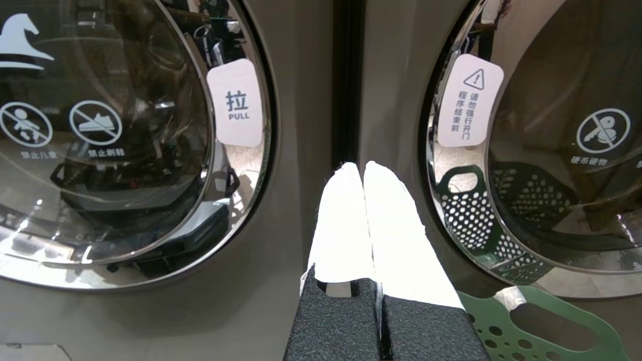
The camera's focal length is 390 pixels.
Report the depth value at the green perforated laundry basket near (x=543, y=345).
52 cm
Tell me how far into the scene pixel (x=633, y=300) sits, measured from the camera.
59 cm
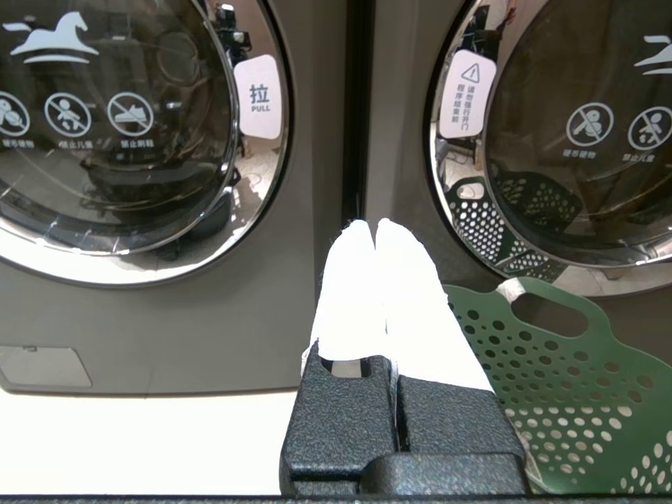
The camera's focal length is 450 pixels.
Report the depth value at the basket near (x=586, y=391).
67 cm
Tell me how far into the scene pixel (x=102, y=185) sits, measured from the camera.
62 cm
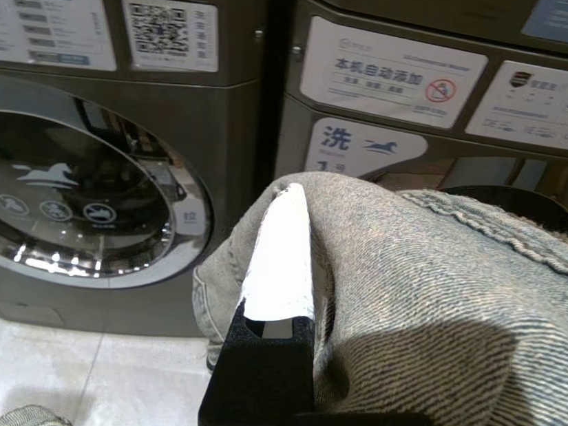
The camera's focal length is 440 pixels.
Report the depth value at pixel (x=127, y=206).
80 cm
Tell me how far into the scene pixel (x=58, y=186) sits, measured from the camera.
76 cm
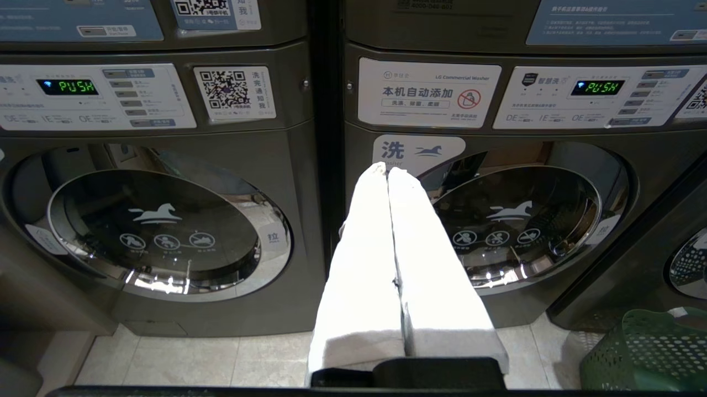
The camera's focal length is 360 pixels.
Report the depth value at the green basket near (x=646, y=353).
111 cm
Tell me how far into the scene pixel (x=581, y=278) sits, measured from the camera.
107 cm
